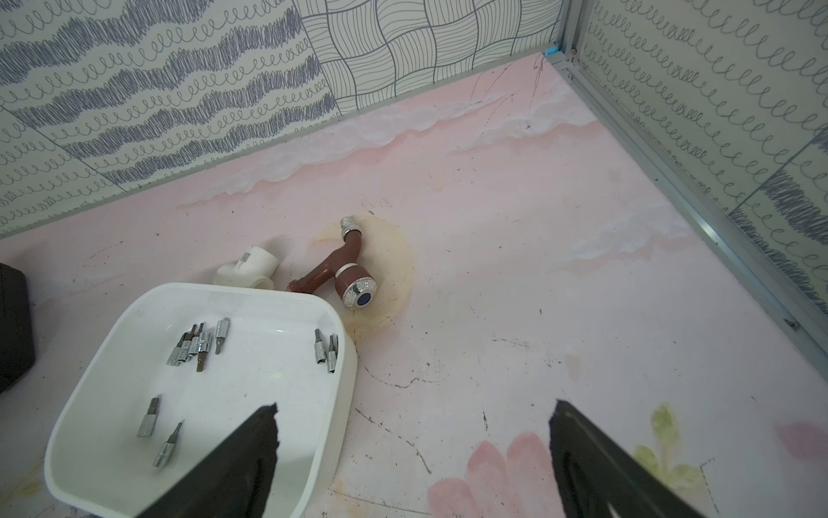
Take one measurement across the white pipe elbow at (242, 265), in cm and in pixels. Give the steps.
Real span ≈ 5.8 cm
Edge pixels: (223, 264), (276, 268)
Apparent span = sqrt((276 - 223)^2 + (268 - 264)^2) = 53 px
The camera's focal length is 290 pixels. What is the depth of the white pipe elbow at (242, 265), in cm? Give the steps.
Depth = focal length * real span / apparent span = 290 * 5.8 / 53 = 31.7 cm
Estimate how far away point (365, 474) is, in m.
0.24
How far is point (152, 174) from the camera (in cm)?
50.9
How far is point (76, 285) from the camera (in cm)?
41.4
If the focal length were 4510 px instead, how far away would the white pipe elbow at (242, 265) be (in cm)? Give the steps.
Depth = focal length * real span / apparent span = 4510 * 5.8 / 53 = 493.5 cm
